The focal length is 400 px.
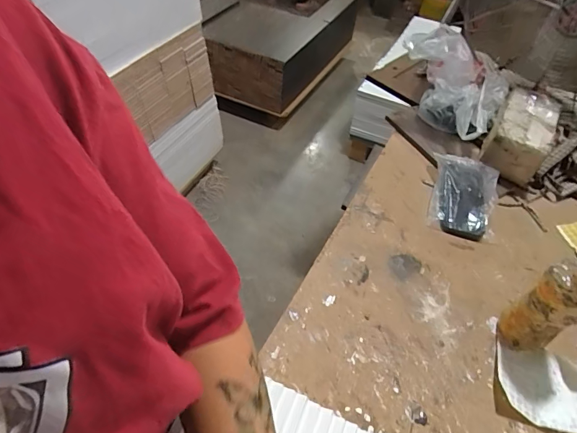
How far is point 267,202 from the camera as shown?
6.736ft

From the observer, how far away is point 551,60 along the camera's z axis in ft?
3.036

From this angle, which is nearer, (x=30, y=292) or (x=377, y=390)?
(x=30, y=292)

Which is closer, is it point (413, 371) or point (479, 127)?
point (413, 371)

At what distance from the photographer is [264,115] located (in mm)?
2498

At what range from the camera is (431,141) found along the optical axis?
37.03 inches

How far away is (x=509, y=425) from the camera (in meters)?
0.542

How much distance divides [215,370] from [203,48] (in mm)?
1646

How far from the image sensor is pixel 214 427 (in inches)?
10.65

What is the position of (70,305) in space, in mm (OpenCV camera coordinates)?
(-82, 33, 149)

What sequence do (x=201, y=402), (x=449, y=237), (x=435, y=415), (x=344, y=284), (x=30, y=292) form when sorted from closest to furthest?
1. (x=30, y=292)
2. (x=201, y=402)
3. (x=435, y=415)
4. (x=344, y=284)
5. (x=449, y=237)

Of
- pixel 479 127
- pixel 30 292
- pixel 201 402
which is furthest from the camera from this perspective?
pixel 479 127

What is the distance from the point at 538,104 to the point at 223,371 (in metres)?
1.021

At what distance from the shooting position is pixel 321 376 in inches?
21.36

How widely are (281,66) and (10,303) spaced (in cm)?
217.8

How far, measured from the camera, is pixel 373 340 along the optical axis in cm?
58.8

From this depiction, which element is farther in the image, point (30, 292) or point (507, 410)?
point (507, 410)

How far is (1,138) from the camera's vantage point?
5.42 inches

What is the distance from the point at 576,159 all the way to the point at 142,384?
0.997m

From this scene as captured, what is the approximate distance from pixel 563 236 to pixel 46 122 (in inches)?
36.22

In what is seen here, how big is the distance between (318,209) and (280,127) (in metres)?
0.747

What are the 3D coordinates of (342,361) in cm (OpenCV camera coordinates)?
(7.6, 20.6, 56.1)

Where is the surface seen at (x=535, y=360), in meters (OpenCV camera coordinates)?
(0.381, 0.222, 0.609)
